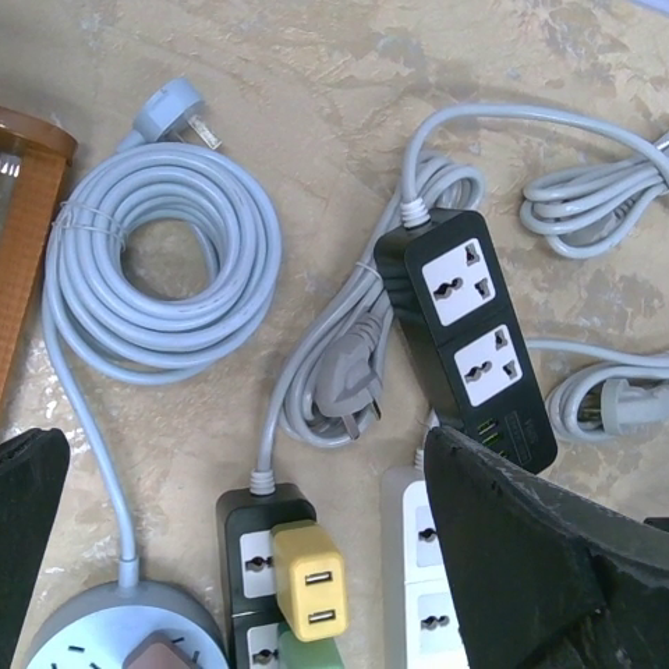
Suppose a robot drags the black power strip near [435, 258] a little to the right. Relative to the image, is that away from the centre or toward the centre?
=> away from the centre
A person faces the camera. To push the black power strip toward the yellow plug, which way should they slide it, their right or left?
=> right
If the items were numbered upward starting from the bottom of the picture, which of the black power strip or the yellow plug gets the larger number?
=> the black power strip
